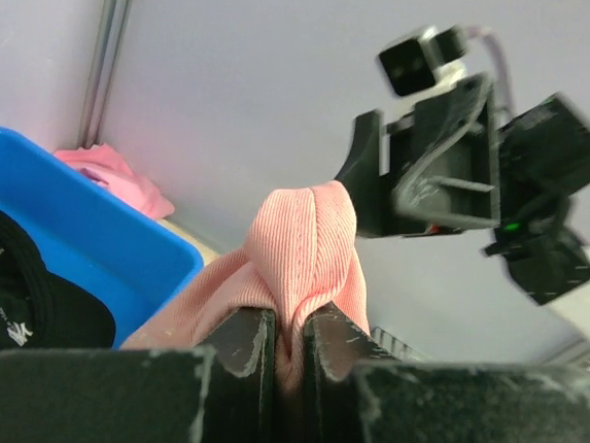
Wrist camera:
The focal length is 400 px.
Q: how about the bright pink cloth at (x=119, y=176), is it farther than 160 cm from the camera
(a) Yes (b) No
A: b
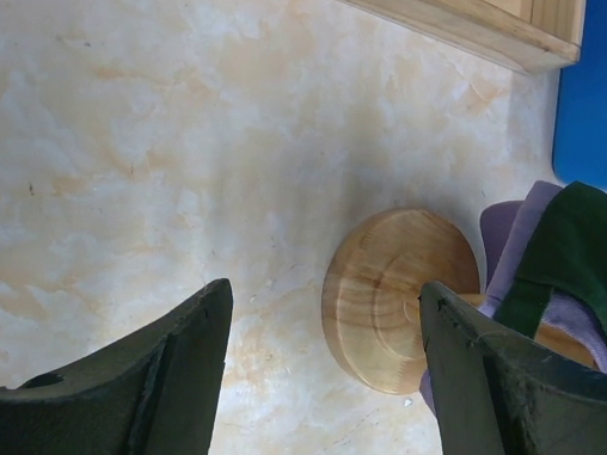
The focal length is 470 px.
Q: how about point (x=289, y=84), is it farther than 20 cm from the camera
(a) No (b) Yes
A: b
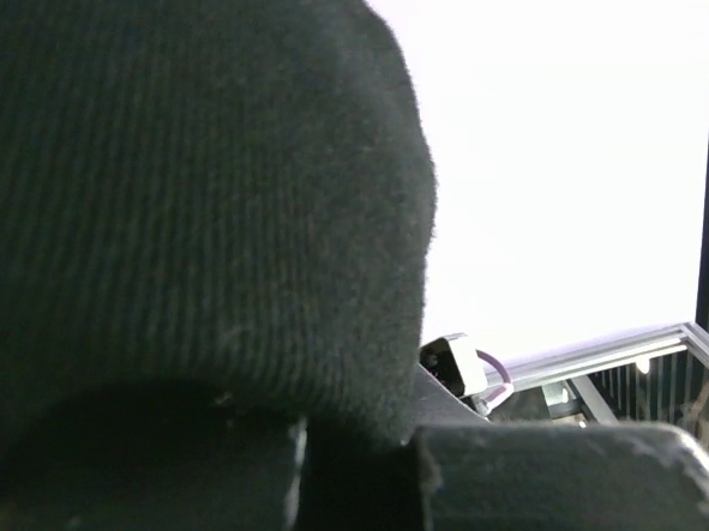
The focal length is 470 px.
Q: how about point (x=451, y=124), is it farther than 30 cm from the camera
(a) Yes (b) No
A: a
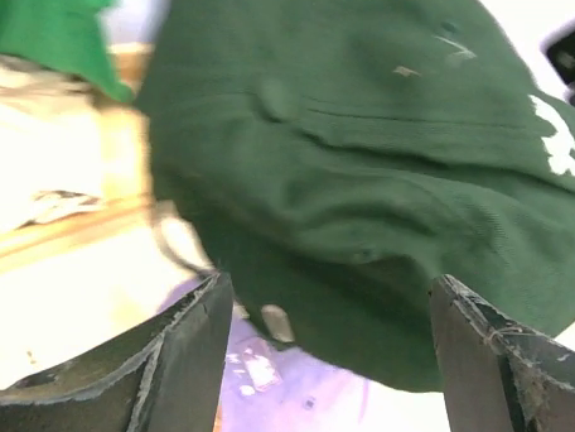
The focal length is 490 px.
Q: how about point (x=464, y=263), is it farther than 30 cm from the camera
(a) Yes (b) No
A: b
